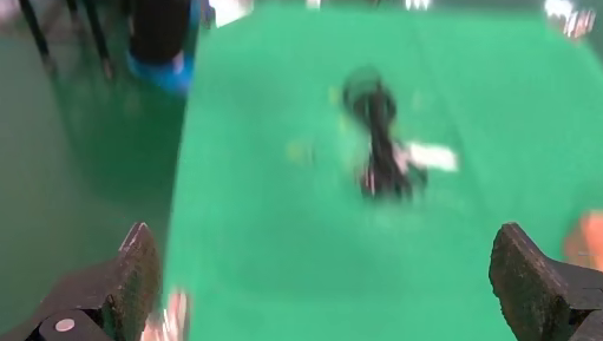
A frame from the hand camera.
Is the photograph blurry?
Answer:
Yes, it is blurry.
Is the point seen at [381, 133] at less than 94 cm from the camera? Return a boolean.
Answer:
true
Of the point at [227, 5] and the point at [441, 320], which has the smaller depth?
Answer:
the point at [441, 320]
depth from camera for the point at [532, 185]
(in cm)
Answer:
roughly 61.6 cm
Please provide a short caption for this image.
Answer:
Blurred gripper view of a work surface
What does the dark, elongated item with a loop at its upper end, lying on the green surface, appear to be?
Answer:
It appears to be a bundled black cable, although the blur makes this uncertain.
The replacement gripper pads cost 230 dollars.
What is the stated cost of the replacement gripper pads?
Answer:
230 dollars
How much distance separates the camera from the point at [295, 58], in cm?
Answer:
roughly 77.8 cm
